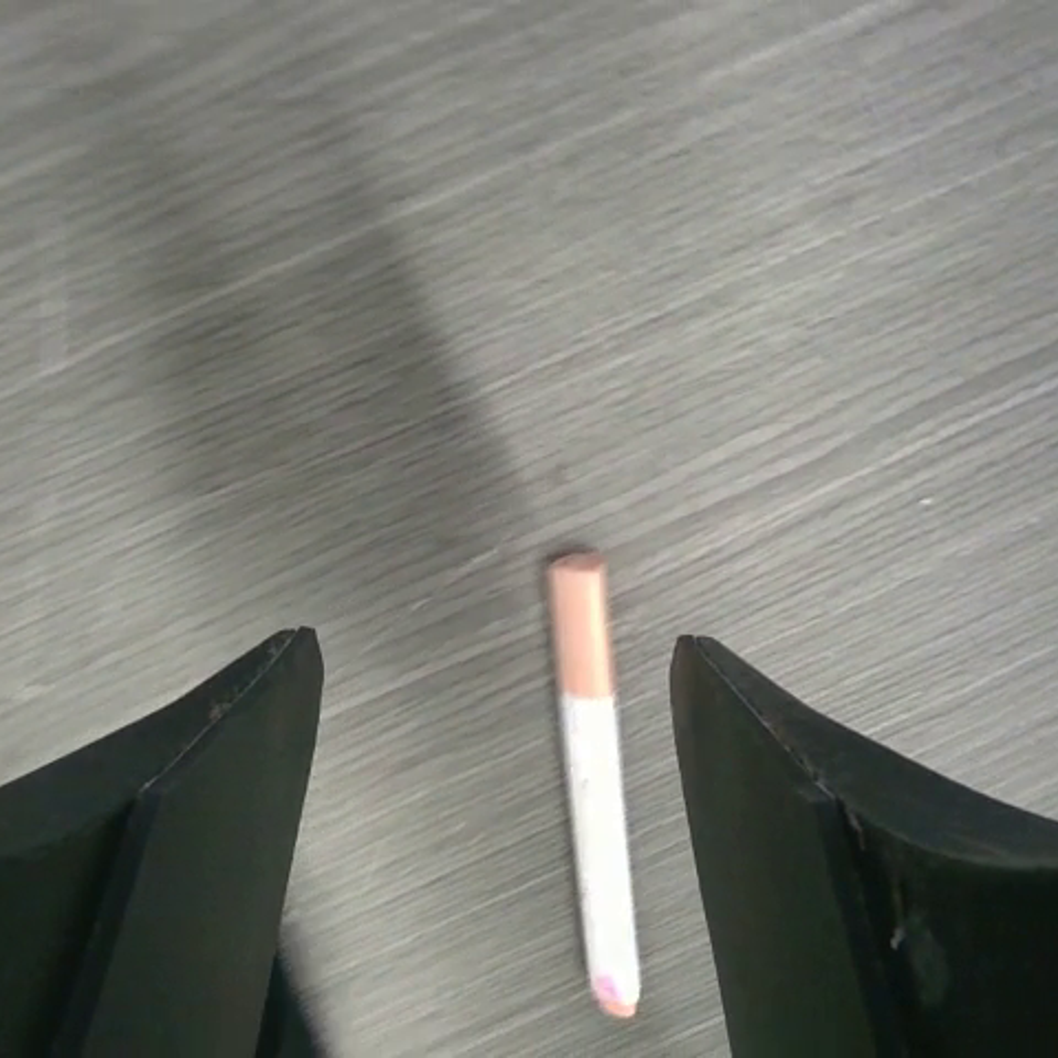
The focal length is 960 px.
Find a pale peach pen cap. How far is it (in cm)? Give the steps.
Position in the image: (576, 574)
Edge pixels: (574, 554), (586, 697)
Span in pixels = sqrt((586 - 574)^2 + (697 - 554)^2) = 144 px
Physical span: about 3.3 cm
Distance = focal length * physical span / span in pixels = 960 * 3.3 / 144 = 22.0 cm
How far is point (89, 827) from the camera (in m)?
0.074
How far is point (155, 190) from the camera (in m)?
0.172
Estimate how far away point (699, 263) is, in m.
0.194
